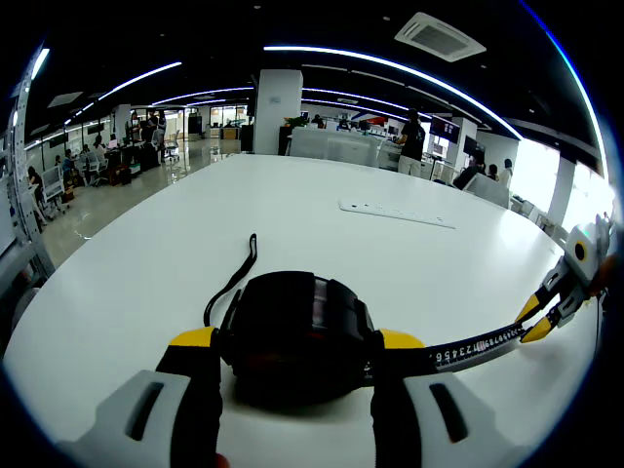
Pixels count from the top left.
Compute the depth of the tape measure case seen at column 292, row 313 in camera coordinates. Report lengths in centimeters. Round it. 8
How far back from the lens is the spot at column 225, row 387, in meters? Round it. 0.11
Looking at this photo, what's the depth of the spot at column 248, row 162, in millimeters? 741
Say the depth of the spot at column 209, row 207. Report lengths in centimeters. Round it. 36
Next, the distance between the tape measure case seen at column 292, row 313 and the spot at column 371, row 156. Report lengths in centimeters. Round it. 103
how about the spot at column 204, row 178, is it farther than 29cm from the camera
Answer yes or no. yes
